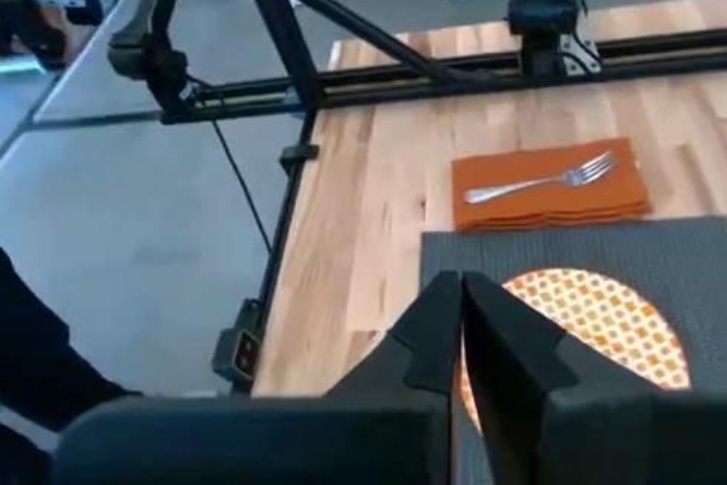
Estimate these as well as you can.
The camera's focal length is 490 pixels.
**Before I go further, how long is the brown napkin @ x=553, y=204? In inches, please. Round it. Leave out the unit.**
9

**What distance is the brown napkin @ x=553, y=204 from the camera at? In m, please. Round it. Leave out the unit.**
0.60

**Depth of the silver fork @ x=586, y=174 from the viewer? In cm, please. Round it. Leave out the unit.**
61

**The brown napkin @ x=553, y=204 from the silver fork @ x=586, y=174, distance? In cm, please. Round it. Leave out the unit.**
6

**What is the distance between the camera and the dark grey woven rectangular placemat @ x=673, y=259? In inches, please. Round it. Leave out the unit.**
21

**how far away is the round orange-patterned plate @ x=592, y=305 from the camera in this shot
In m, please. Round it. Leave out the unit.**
0.51

